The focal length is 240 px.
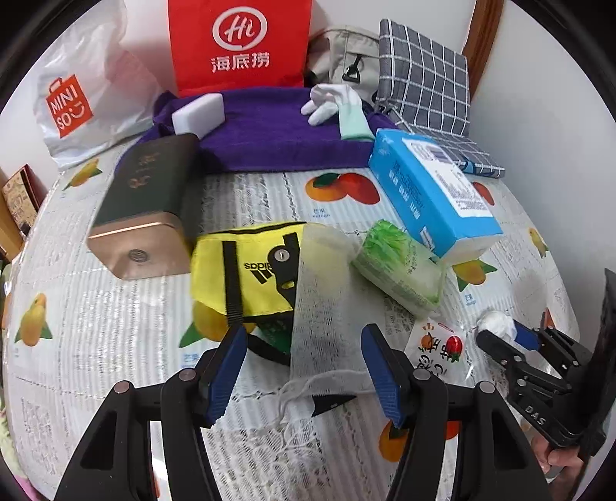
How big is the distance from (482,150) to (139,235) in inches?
23.03

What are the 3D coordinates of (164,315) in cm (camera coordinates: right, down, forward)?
(-10.6, 3.6, 15.7)

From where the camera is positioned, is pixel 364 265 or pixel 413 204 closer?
pixel 364 265

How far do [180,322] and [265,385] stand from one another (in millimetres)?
77

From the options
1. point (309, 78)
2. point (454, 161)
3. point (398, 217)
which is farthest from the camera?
point (309, 78)

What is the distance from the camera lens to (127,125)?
24.6cm

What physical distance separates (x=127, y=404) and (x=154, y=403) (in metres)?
0.01

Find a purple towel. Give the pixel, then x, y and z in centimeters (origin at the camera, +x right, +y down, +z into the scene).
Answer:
(270, 135), at (-4.5, -17.8, 28.1)

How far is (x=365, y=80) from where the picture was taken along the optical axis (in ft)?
1.07

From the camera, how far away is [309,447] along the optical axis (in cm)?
12.3

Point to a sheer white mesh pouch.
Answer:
[327, 308]

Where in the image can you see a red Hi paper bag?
(239, 46)

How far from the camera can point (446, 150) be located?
0.30 meters

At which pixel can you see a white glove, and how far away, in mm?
(327, 104), 282 mm

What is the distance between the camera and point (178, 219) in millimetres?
138

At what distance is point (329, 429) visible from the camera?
0.428 feet

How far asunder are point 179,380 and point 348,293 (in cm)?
12.5

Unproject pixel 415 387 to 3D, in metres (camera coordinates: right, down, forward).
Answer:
(0.040, 0.042, 0.069)

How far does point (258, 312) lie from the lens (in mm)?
146

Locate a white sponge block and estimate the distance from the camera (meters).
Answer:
(198, 114), 0.239 meters

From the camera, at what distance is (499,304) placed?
192 millimetres

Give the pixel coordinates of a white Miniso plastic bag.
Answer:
[77,100]

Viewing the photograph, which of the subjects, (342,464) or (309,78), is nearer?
(342,464)
